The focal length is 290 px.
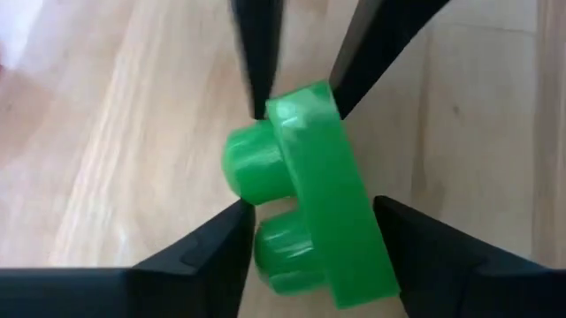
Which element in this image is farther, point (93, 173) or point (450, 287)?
point (93, 173)

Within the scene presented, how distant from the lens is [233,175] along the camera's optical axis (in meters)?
0.09

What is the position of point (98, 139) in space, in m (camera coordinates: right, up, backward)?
(-0.081, 0.010, -0.123)

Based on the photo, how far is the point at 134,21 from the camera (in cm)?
13.4

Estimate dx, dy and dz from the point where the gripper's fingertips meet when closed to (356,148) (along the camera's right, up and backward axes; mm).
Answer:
(19, 24, -7)

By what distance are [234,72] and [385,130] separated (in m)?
0.07

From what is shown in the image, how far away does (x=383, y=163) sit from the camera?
11.5 cm

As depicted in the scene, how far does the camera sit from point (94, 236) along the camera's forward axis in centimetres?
11.4

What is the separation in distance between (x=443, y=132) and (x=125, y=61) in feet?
0.47

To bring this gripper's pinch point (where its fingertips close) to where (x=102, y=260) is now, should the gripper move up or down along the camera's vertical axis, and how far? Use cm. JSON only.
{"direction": "down", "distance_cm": 2.0}

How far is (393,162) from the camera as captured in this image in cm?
11.5

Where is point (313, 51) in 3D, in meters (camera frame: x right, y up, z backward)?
(0.012, 0.049, -0.127)

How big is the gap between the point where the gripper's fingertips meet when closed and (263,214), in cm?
1.9

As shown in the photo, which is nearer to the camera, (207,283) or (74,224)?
(207,283)

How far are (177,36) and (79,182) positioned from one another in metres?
0.08

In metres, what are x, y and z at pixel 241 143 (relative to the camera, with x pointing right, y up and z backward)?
(-0.013, 0.006, -0.086)

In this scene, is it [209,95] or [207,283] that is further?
[209,95]

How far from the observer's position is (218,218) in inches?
3.28

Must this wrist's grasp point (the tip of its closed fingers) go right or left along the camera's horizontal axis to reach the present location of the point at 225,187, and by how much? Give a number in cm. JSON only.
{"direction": "left", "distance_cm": 3.4}

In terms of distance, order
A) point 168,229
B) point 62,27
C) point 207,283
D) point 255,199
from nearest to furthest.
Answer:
point 207,283 < point 255,199 < point 168,229 < point 62,27

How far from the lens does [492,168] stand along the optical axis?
0.369ft

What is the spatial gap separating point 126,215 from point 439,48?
5.91 inches

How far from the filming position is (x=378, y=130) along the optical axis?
4.64 inches

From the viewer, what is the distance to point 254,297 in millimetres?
107

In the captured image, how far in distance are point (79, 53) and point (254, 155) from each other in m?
0.11

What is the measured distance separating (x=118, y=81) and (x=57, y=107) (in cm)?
2.9

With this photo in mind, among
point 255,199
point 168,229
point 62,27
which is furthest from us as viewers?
point 62,27
